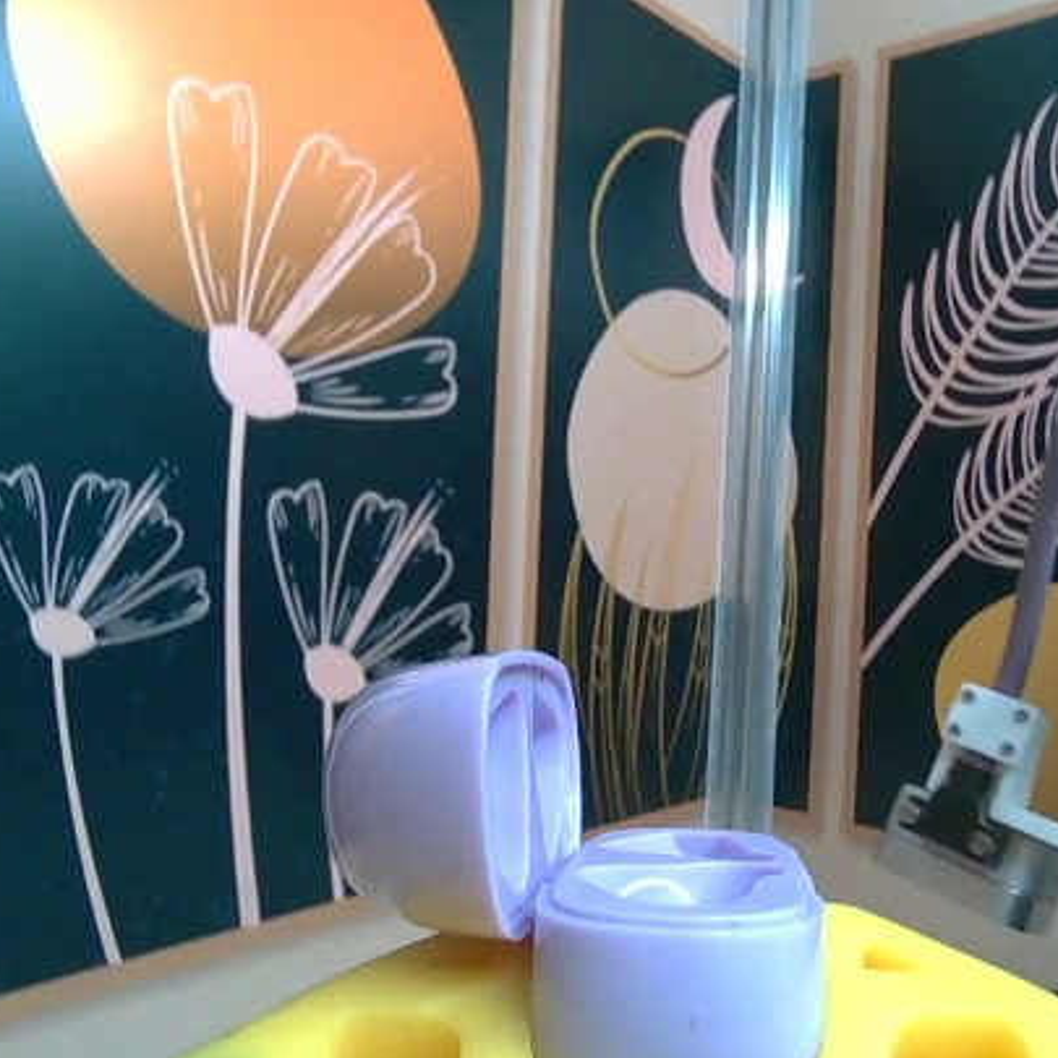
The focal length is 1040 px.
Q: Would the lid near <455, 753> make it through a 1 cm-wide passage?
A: no
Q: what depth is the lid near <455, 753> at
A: 7.2 cm
